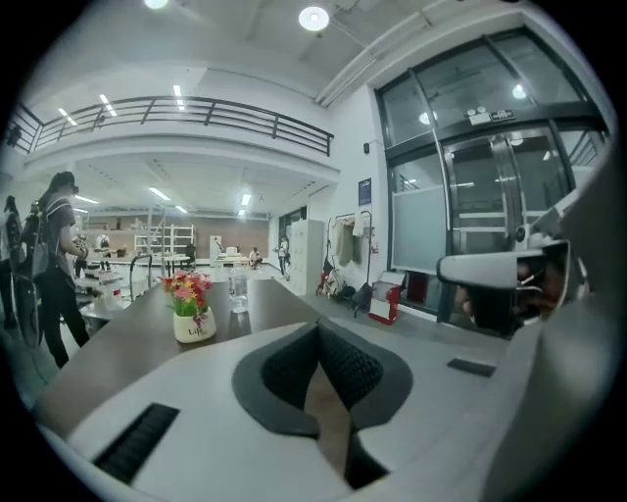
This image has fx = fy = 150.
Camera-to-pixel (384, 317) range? 5.4 feet
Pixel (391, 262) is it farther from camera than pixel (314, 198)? nope
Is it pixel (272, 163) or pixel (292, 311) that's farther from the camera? pixel (272, 163)
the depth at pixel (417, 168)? 6.0 feet
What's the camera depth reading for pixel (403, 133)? 6.3 feet
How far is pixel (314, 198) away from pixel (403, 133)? 7.8 feet
